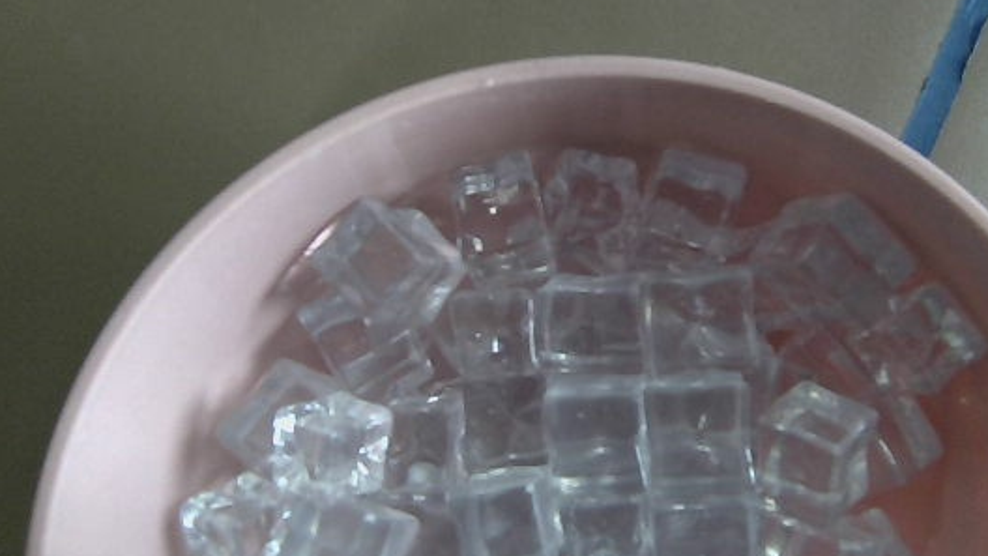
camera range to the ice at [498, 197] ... 19.8 centimetres
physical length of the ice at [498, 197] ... 2.8 centimetres
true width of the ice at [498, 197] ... 2.0 centimetres
